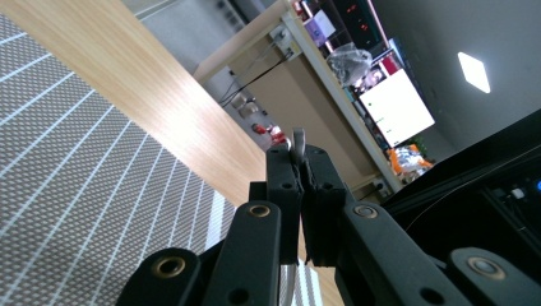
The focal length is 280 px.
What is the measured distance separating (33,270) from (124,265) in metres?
0.033

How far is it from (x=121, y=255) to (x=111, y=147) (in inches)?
2.33

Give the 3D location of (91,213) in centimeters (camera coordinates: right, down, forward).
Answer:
(-8.0, 2.7, 12.2)

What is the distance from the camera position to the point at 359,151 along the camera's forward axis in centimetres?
173.5

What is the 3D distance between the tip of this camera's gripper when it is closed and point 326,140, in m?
1.631

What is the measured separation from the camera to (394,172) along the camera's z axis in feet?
6.497

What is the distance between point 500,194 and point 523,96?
9.403 feet

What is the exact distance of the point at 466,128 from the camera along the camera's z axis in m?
4.484

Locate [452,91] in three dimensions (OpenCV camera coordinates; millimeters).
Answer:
(2826, -967, 4274)

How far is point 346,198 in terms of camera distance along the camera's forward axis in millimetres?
81

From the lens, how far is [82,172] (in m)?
0.129

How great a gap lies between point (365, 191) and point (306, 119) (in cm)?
71.5

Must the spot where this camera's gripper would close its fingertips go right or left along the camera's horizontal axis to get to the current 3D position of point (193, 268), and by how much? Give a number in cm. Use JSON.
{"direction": "left", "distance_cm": 2.5}

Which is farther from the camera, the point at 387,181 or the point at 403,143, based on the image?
the point at 403,143

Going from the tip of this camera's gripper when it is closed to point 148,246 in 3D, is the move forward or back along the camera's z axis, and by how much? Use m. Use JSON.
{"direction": "forward", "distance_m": 0.024}

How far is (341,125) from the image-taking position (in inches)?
64.28

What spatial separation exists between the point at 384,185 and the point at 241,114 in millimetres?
1190

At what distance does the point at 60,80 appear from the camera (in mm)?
144

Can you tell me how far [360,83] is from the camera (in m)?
1.857

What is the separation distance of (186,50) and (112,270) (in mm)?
2085

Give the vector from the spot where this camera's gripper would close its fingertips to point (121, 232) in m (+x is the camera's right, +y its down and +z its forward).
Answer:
(-0.080, 0.030, 0.016)

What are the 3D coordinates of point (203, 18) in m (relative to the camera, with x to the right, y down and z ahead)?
(-0.636, -1.282, 2.619)

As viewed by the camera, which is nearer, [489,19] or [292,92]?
[292,92]

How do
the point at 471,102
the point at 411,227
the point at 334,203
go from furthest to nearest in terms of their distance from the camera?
the point at 471,102 → the point at 411,227 → the point at 334,203

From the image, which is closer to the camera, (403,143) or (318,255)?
(318,255)

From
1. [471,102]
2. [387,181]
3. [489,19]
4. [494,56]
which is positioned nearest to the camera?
[387,181]

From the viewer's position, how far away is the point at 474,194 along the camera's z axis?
1294 millimetres
